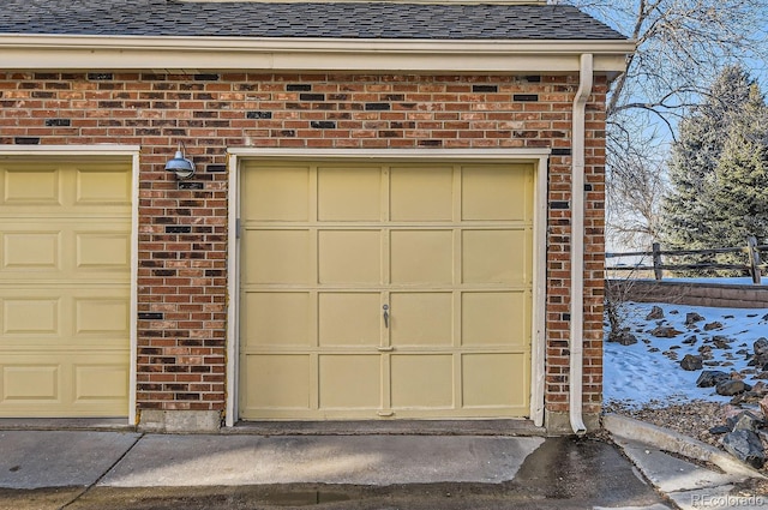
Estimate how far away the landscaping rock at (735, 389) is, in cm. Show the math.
Opposite edges: (715, 389), (751, 386)
Physical span ≈ 34.2 cm
Span in the image = √((751 − 715)² + (389 − 386)²) = 36 px
Focal length ≈ 530 px
Depth = focal length × physical span / span in the image = 530 × 34.2 / 36 = 503.5 cm
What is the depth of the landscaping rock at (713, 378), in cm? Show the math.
Opposite edges: (696, 379), (729, 377)
Physical span ≈ 33.9 cm
Span in the image = √((729 − 696)² + (379 − 377)²) = 33 px
Depth = focal length × physical span / span in the image = 530 × 33.9 / 33 = 544.5 cm
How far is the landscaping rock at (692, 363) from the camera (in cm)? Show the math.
Opposite edges: (679, 362), (703, 362)
Physical span ≈ 26.9 cm
Span in the image = 703 − 679 = 24 px
Depth = focal length × physical span / span in the image = 530 × 26.9 / 24 = 594.0 cm
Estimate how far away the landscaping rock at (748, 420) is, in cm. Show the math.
Opposite edges: (734, 422), (764, 425)
Physical span ≈ 22.1 cm
Span in the image = √((764 − 734)² + (425 − 422)²) = 30 px
Depth = focal length × physical span / span in the image = 530 × 22.1 / 30 = 390.4 cm
